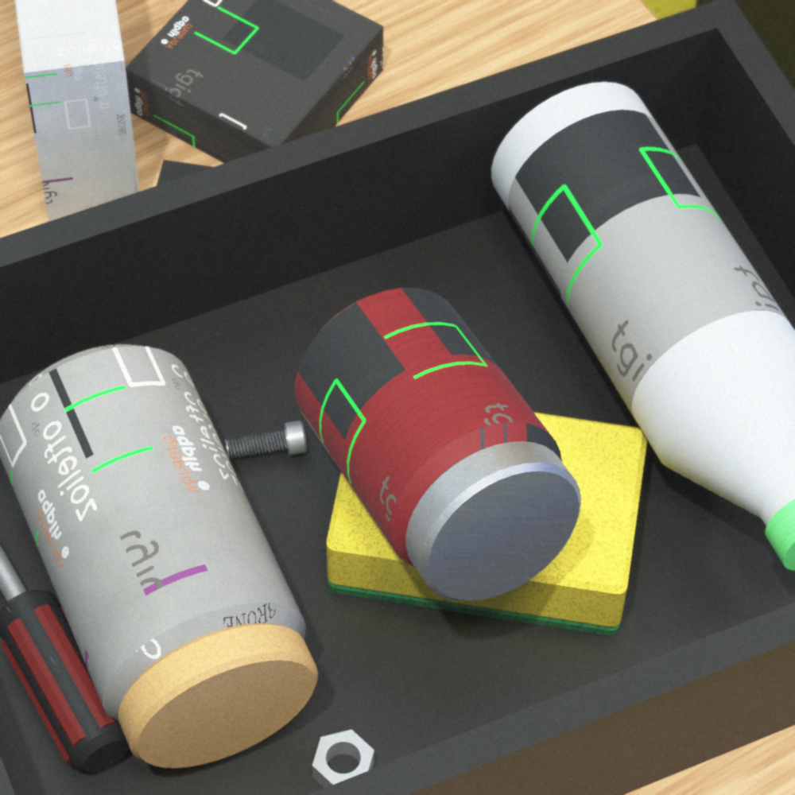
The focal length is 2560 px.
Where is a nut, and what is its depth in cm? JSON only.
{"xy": [337, 747], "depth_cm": 89.6}
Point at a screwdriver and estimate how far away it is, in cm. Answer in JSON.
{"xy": [56, 675], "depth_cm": 89.0}
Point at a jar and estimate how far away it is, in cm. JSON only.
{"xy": [156, 556], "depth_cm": 85.5}
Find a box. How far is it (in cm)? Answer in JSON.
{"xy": [254, 72], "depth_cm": 103.5}
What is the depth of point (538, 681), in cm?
91.8
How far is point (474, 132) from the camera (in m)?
0.98
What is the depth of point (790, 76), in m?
1.53
